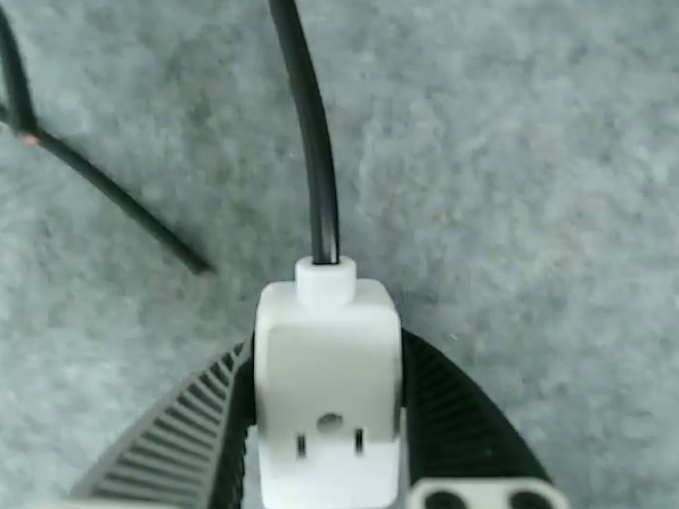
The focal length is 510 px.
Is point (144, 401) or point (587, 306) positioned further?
point (144, 401)

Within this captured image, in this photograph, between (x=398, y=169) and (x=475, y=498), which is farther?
(x=398, y=169)

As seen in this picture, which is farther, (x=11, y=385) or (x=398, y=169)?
(x=11, y=385)

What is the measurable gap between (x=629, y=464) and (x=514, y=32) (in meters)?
0.105

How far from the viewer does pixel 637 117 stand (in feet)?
0.357

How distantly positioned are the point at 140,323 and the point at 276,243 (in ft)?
0.147

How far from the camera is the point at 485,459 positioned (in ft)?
0.268

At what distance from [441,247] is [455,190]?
0.045 ft

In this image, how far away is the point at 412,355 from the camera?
108 mm

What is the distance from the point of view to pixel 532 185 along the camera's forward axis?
11.5cm

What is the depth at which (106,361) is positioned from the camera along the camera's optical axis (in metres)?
0.141

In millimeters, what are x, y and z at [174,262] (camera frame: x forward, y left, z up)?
(132, 42, -2)

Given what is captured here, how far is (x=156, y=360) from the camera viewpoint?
13.9 centimetres

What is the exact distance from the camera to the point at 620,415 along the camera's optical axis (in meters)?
0.125

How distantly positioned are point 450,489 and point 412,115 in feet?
0.250

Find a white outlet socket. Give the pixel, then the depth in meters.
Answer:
(330, 437), 0.103 meters

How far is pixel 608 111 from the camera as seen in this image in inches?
4.30

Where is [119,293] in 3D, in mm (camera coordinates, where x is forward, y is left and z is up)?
(136, 59, -10)
